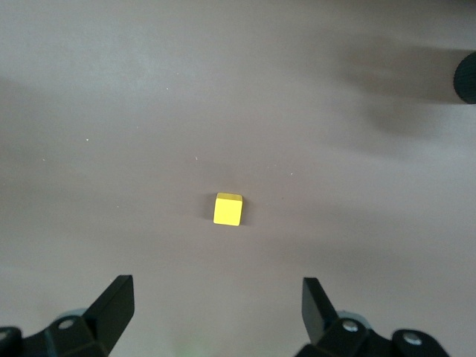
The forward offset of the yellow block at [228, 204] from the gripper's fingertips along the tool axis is 37.1 centimetres.
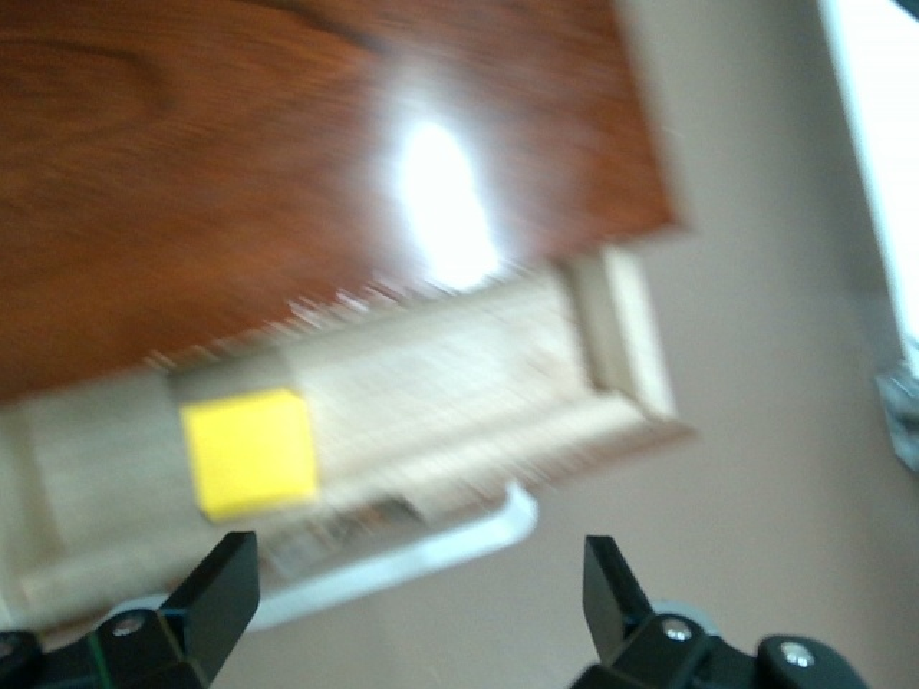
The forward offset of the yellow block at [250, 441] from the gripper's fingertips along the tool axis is 10.1 centimetres.
